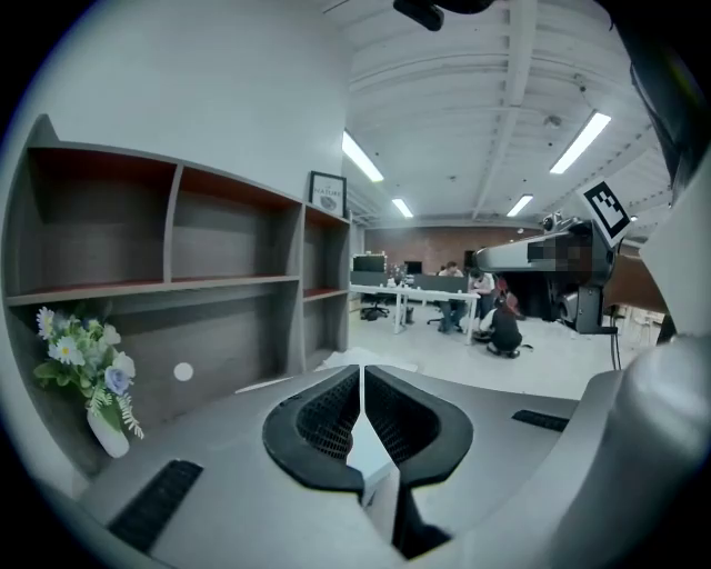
Prompt: Estimate the distance between the camera and the surface at column 484, row 195. Answer in meters.
Response: 2.78 meters

Prompt: Need to know how much deeper the surface at column 369, row 297 is than the surface at column 456, row 175. Answer in meters.
Response: 1.72 meters

Prompt: What's the z-distance of the surface at column 461, row 322 from the camera? Answer in meters.
Response: 2.91 meters

Prompt: At what distance from the camera does the surface at column 452, row 252 appear? Answer in meters.
Response: 4.55 meters

Prompt: In this picture, how far from the camera is the surface at column 362, row 215? Answer in meters.
Response: 4.78 meters

